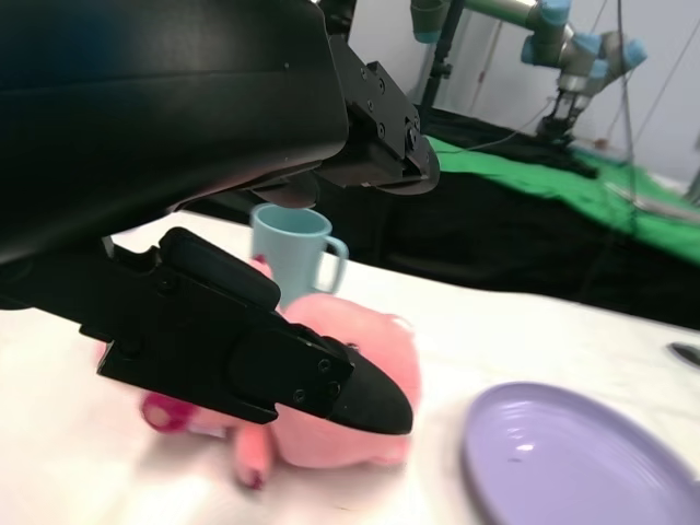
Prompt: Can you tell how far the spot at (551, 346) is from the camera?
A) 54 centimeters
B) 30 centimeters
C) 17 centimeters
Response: A) 54 centimeters

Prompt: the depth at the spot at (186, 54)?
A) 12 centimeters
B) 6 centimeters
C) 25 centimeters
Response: B) 6 centimeters

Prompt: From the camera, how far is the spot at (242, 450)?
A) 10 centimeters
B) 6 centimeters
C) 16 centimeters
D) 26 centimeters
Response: D) 26 centimeters

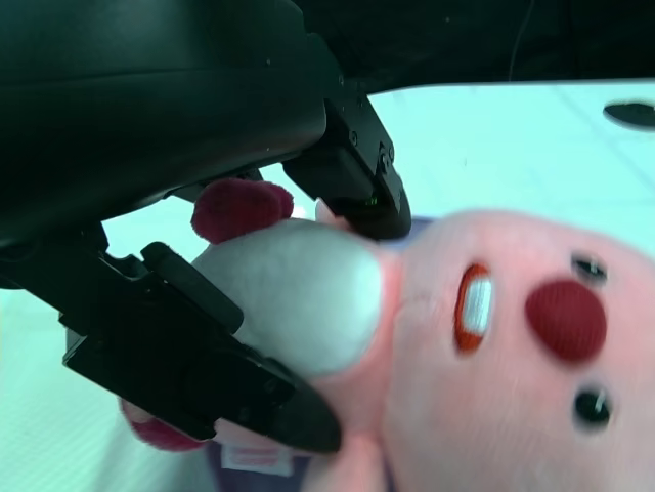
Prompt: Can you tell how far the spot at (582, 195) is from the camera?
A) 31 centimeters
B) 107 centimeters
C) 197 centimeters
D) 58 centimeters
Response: A) 31 centimeters

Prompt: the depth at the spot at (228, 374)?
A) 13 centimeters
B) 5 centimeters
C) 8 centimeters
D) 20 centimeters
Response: C) 8 centimeters

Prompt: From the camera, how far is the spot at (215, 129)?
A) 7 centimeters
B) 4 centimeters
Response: A) 7 centimeters

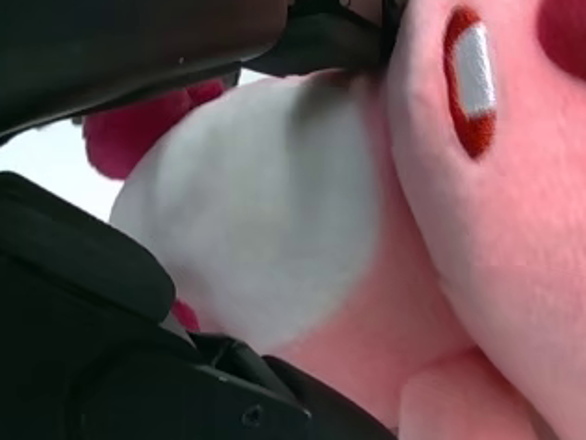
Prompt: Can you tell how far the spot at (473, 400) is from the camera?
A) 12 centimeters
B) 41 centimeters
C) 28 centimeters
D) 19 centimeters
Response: A) 12 centimeters

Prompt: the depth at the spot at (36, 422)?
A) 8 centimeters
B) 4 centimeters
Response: A) 8 centimeters

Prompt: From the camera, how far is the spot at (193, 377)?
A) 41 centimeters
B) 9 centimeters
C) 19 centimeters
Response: B) 9 centimeters

